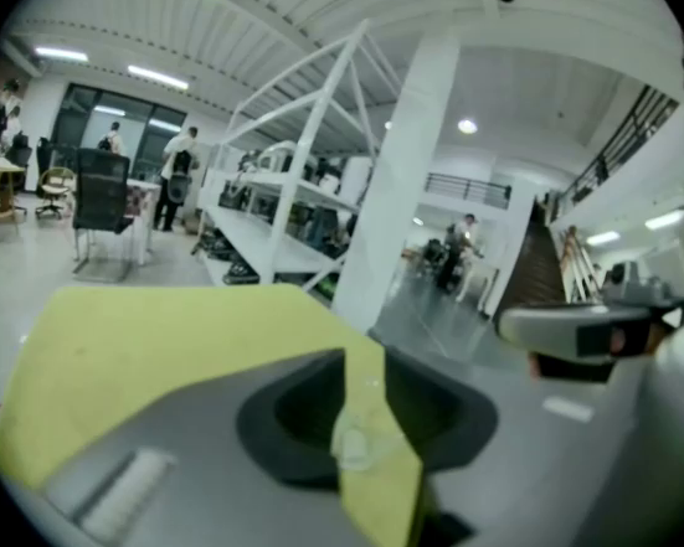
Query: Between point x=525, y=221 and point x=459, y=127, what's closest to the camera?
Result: Point x=525, y=221.
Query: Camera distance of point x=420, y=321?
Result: 154 cm.
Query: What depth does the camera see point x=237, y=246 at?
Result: 105 cm.
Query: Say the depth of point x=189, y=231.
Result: 281 cm.
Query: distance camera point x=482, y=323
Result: 190 cm.
